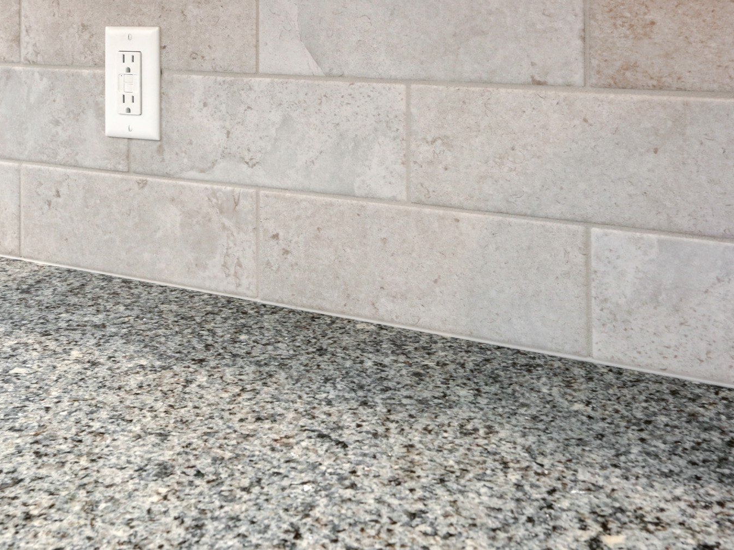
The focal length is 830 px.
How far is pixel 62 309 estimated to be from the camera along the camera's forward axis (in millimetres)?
1046

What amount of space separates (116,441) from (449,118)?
19.4 inches

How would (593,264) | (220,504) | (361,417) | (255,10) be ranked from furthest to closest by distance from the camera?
(255,10) → (593,264) → (361,417) → (220,504)

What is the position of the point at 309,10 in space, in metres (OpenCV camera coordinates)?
(-0.07, -0.32, 1.00)

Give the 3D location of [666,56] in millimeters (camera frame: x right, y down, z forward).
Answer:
(286, -208, 791)

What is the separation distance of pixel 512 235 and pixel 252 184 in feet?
1.18

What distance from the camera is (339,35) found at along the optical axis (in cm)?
98

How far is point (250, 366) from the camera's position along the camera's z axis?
85cm

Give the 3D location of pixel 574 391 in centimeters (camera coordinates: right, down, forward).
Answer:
(20, 11, 80)

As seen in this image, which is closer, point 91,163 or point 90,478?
point 90,478

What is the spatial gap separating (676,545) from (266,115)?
722mm

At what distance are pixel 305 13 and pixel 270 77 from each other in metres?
0.09

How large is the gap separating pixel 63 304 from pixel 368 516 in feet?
2.15

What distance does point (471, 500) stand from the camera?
574mm

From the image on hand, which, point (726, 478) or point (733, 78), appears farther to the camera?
point (733, 78)

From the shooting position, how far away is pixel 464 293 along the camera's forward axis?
940 mm

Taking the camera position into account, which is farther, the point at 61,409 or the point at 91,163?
the point at 91,163

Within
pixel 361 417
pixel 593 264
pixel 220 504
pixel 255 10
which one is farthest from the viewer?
pixel 255 10

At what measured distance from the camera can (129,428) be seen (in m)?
0.69

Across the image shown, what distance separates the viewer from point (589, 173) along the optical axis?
2.77 ft

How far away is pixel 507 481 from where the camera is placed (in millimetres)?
606

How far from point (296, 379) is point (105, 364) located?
20cm

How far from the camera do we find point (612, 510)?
0.56m
